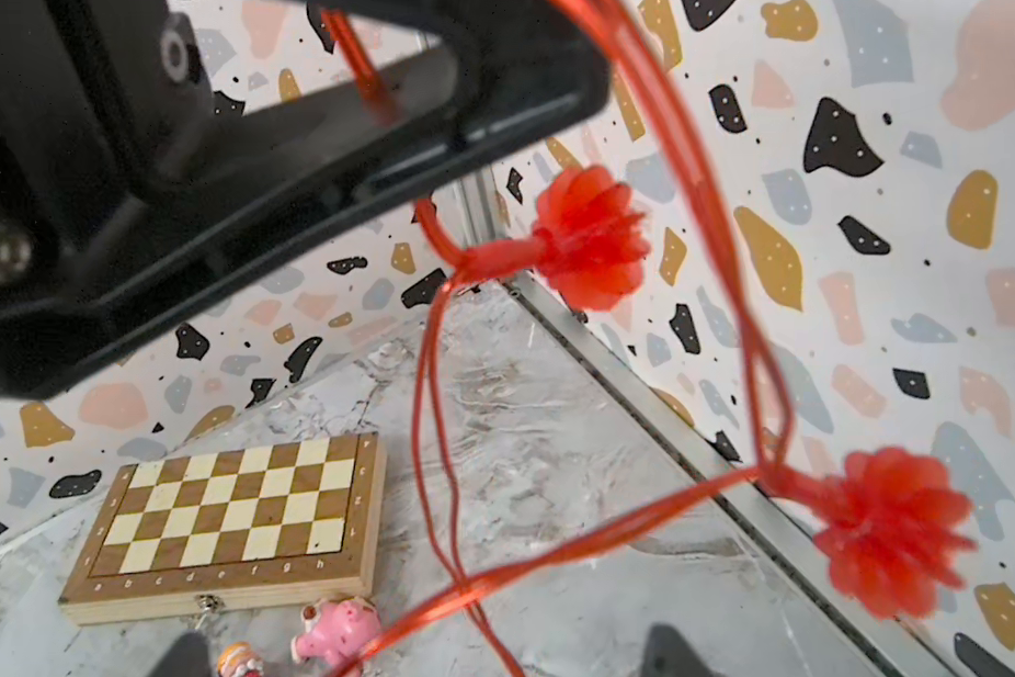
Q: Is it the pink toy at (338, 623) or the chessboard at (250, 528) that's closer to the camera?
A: The pink toy.
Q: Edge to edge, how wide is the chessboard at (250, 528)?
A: Approximately 12.5 cm.
